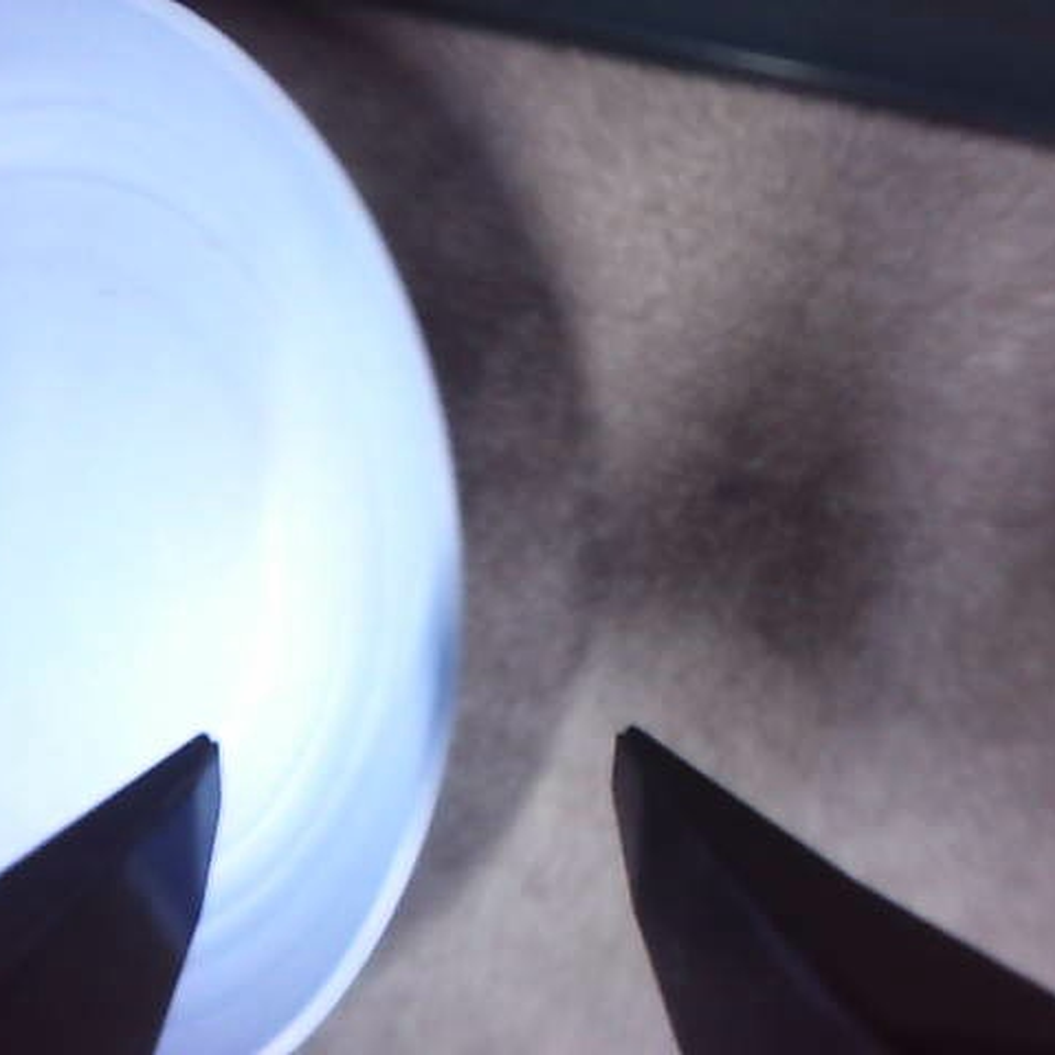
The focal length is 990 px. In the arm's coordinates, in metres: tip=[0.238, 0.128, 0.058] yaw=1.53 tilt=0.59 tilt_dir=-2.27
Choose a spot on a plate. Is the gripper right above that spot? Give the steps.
Plate: at (27, 506)
Where the gripper would land: (529, 709)
Offset right in the image ~ -0.101 m
Offset up in the image ~ 0.030 m
Image right, in the arm's axes = (cos(yaw), sin(yaw)) = (cos(1.53), sin(1.53)) = (0.041, 0.999)
Image up, in the arm's axes = (-sin(yaw), cos(yaw)) = (-0.999, 0.041)
Move = offset right * image right + offset up * image up = -0.101 * (0.041, 0.999) + 0.030 * (-0.999, 0.041) = (-0.034, -0.100) m
New position = tip + move = (0.238, 0.128) + (-0.034, -0.100) = (0.204, 0.028) m
Length of the move = sqrt((-0.034)**2 + (-0.100)**2) = 0.106 m
Lined up (within 0.02 m)? 0.106 >= 0.02, so no
